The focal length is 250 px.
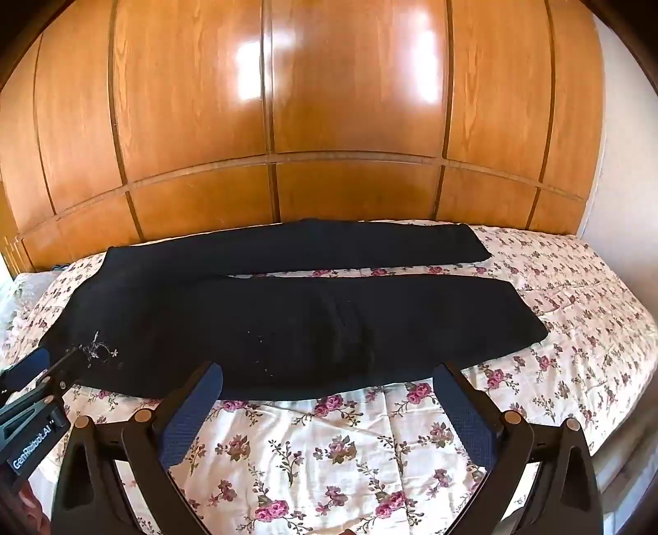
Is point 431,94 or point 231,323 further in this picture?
point 431,94

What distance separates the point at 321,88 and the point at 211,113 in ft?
0.753

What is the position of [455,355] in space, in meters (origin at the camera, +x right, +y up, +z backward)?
(0.149, -0.081, -0.256)

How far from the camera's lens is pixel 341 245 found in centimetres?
41.0

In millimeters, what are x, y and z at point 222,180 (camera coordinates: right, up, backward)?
(-231, 233, -492)

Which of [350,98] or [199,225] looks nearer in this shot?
[350,98]

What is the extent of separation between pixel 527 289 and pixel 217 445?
53.7 centimetres

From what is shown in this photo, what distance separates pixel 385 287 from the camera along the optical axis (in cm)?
34.6

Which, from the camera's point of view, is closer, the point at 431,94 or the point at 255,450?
the point at 255,450

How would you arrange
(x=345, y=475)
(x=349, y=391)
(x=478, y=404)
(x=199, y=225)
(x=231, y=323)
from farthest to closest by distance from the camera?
(x=199, y=225) → (x=231, y=323) → (x=349, y=391) → (x=345, y=475) → (x=478, y=404)

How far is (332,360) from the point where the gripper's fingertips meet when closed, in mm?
137

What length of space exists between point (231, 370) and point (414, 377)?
19.7 centimetres

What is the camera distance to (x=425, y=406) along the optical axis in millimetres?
217

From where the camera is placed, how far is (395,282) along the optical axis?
35.2 centimetres

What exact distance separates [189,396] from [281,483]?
15.7cm

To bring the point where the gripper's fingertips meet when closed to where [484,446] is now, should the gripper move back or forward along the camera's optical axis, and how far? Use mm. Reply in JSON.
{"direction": "back", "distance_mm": 75}

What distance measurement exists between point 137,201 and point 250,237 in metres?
0.383

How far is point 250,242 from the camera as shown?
1.295 feet

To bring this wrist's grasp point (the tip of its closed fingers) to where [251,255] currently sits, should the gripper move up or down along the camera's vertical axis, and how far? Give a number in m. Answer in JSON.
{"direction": "up", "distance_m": 0.084}

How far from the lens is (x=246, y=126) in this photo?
1.391ft

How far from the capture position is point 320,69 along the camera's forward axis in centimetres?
35.9

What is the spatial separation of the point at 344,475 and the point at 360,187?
531 mm

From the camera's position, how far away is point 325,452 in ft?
0.612

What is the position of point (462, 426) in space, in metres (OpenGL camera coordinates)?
(0.049, -0.050, -0.070)

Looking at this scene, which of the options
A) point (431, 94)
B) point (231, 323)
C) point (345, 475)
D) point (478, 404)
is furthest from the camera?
point (431, 94)

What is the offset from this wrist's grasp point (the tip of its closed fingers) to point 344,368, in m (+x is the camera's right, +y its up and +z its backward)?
(0.017, -0.049, -0.121)

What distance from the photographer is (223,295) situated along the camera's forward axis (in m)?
0.342
